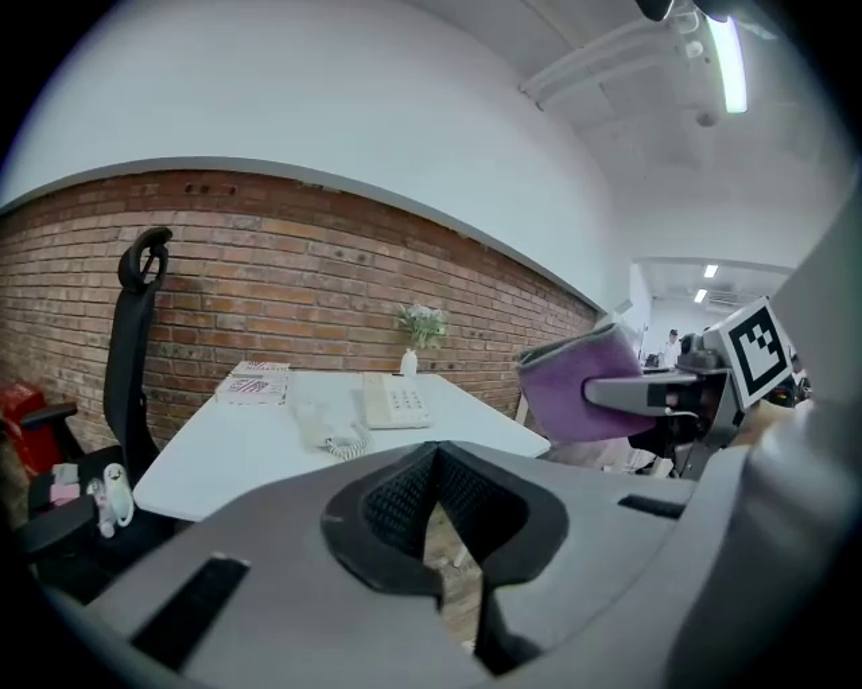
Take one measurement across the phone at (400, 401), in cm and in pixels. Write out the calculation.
Real size ≈ 15.0 cm
Endpoints: (364, 401), (423, 401)
Apparent size = 423 - 364 = 59 px
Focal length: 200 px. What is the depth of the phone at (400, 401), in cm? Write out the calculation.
Depth = focal length · real size / apparent size = 200 · 15.0 / 59 = 50.8 cm
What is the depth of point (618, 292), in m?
1.984
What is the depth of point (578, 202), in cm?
121.4
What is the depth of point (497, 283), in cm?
109.6
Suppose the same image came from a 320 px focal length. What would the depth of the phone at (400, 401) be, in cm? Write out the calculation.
Depth = focal length · real size / apparent size = 320 · 15.0 / 59 = 81.4 cm
